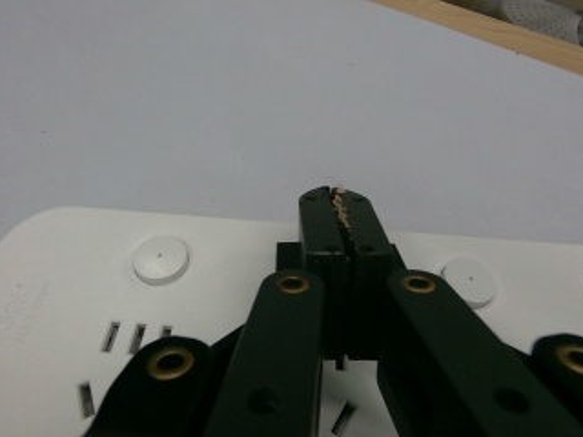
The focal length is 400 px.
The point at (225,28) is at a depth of 27.5 cm.
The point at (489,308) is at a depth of 10.7 cm.
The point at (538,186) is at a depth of 19.3 cm.
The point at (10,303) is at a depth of 10.1 cm.
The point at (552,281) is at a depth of 11.3 cm.
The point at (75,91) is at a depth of 22.5 cm.
